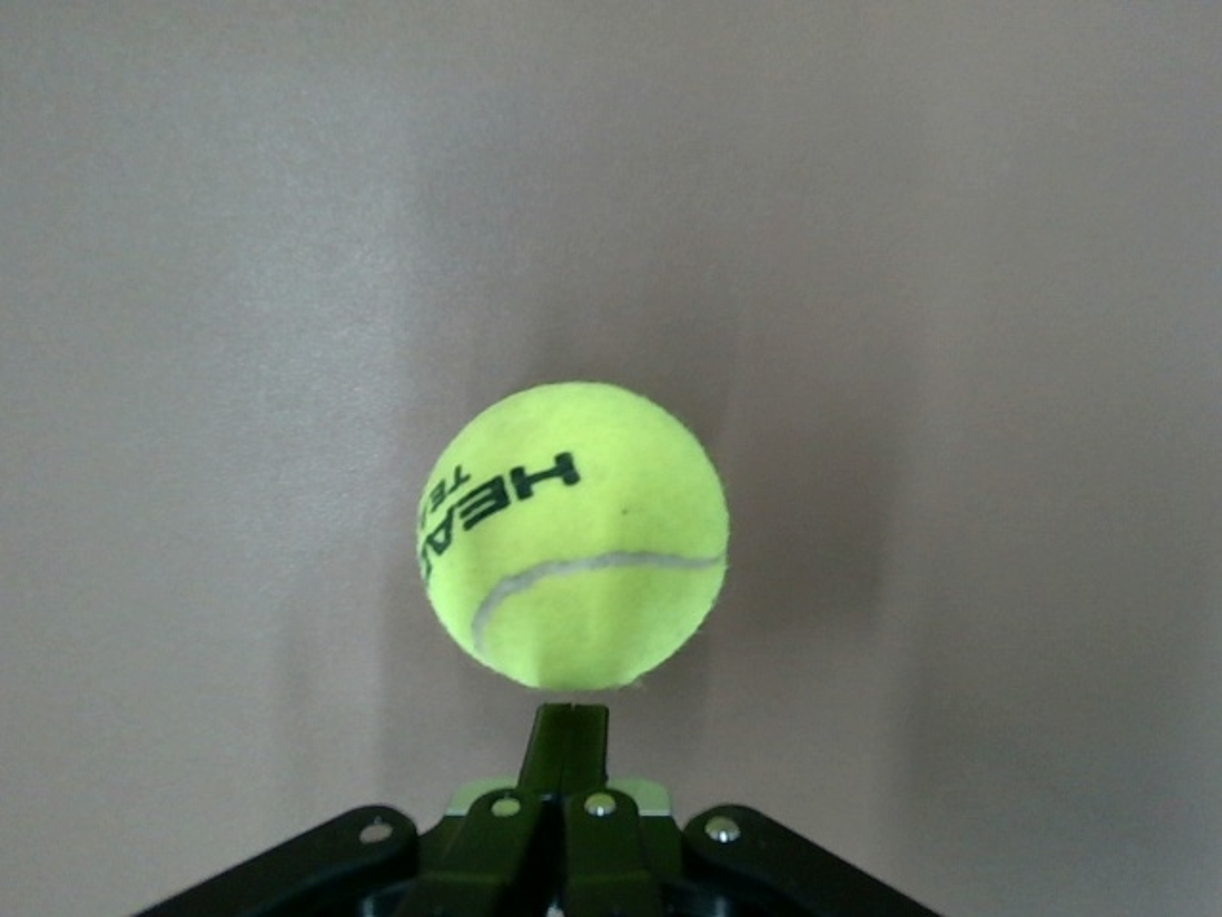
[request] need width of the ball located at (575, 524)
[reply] 6.3 centimeters
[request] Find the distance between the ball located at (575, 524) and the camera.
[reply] 13.6 centimeters
